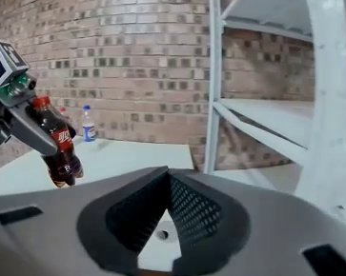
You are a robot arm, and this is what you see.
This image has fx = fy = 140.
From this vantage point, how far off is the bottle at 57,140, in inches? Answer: about 7 in
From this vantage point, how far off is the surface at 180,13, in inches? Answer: about 21 in
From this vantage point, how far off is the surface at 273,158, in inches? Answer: about 34 in
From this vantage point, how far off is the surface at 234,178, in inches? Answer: about 31 in
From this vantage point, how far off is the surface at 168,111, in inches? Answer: about 30 in
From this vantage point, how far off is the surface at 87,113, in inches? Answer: about 24 in
